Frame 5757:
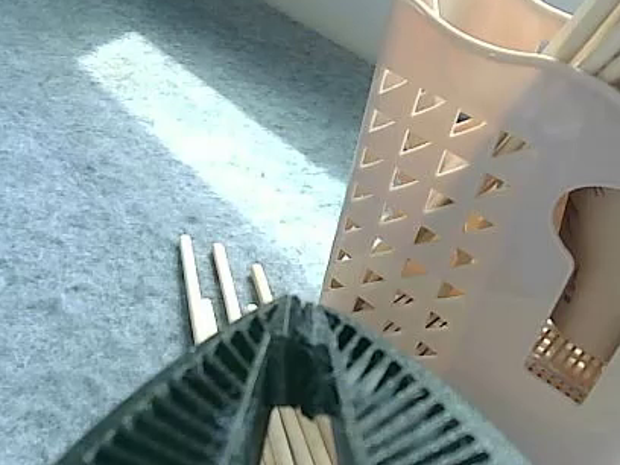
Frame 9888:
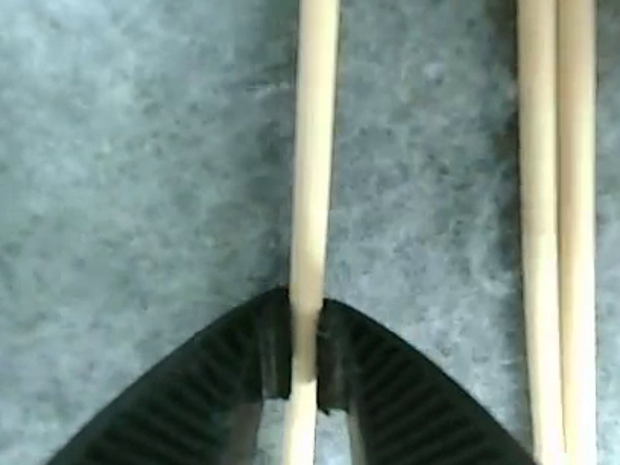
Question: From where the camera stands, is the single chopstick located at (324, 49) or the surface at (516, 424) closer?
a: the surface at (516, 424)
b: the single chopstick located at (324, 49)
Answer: b

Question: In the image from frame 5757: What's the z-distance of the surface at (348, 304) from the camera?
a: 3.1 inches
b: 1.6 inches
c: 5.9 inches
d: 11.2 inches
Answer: d

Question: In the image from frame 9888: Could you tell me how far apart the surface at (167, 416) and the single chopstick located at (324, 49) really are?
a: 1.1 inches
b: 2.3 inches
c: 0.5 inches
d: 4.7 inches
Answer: b

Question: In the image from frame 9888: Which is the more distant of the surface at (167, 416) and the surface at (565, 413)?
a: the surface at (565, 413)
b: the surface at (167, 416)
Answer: a

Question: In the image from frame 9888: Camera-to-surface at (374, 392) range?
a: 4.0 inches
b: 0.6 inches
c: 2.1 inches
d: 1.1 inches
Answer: a

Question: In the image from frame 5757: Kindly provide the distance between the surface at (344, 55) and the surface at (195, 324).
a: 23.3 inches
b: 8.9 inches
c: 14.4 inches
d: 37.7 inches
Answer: c

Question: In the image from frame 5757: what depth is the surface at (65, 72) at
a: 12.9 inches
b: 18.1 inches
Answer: b

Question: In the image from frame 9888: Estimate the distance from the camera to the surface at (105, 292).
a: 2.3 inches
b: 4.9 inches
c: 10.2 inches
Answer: b

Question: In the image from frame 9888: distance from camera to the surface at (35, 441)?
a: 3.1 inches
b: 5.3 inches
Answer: b

